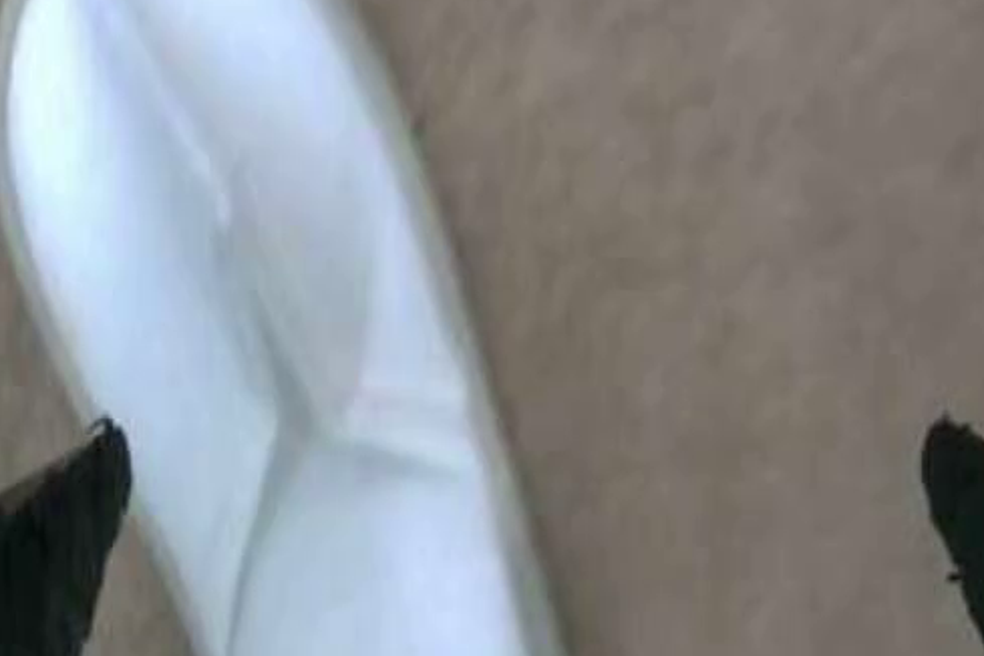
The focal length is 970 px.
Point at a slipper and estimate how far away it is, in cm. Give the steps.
Position in the image: (331, 548)
Opposite edges: (155, 553), (497, 422)
Size in the image = sqrt((497 - 155)**2 + (553 - 422)**2) = 366 px
Physical size ~ 9.2 cm
Depth = focal length * physical size / size in the image = 970 * 9.2 / 366 = 24.4 cm
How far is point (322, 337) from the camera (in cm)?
22.5
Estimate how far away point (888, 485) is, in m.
0.221
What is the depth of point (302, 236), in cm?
22.7
